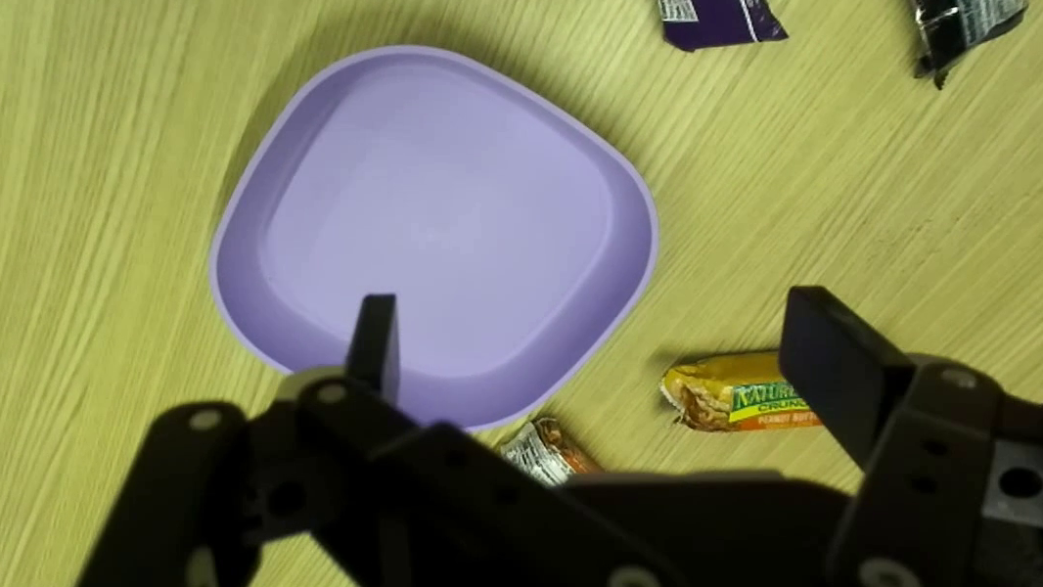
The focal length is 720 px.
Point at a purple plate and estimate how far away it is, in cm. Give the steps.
Location: (430, 191)
Endpoints: (259, 147), (601, 342)
Size in the image = √((601 − 259)² + (342 − 147)²) = 394 px
Actual size ≈ 18.4 cm
Distance from the camera = focal length × actual size / size in the image = 720 × 18.4 / 394 = 33.6 cm
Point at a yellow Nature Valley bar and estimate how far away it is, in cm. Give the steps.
Location: (730, 394)
Endpoints: (737, 353), (742, 430)
Size in the image = √((742 − 737)² + (430 − 353)²) = 77 px
Actual size ≈ 4.3 cm
Distance from the camera = focal length × actual size / size in the image = 720 × 4.3 / 77 = 40.2 cm
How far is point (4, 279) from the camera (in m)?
0.363
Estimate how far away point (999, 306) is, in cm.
37.7
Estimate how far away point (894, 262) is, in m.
0.363
